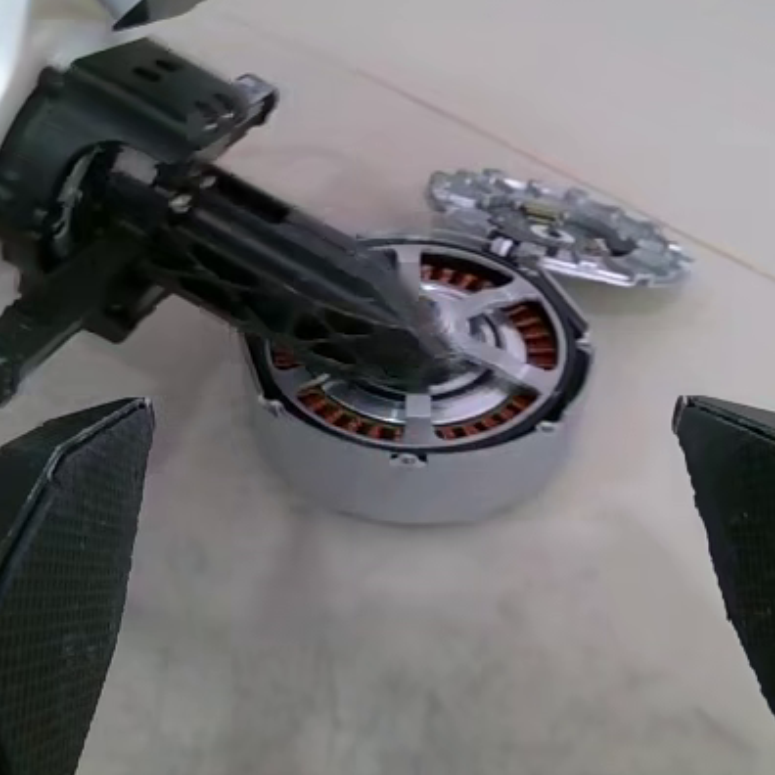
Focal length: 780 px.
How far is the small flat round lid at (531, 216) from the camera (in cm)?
26.3
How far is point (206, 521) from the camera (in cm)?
18.9
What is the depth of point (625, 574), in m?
0.18
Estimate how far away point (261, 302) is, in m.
0.17
